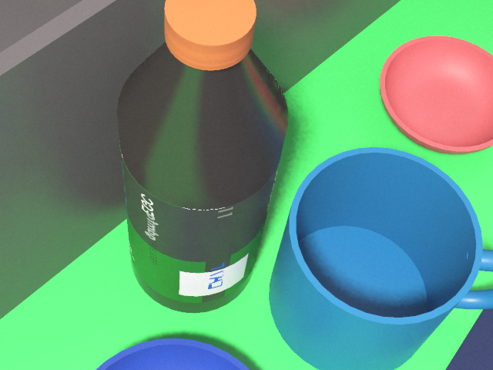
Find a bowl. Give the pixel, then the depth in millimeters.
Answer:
(441, 94), 495 millimeters

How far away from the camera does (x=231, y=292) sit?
409 millimetres

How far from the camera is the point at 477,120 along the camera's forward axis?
1.597 ft

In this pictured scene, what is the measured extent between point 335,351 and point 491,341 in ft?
3.441

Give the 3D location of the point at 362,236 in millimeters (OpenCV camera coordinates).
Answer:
(63, 28, 443)

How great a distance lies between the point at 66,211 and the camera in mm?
380

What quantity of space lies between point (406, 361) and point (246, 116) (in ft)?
0.616

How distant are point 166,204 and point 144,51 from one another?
0.065m

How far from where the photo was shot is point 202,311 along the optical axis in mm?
417

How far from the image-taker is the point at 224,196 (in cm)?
31.0

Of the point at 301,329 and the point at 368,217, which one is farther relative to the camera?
the point at 368,217

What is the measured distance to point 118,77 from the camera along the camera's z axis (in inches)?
13.08

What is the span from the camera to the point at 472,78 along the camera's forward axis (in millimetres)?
497

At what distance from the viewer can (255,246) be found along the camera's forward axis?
0.383 m

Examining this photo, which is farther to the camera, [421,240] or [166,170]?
[421,240]

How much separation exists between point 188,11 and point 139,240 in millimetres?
137

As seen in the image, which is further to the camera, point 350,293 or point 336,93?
point 336,93

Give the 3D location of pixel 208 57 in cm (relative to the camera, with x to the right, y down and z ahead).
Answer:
(-1.2, -4.1, 26.3)
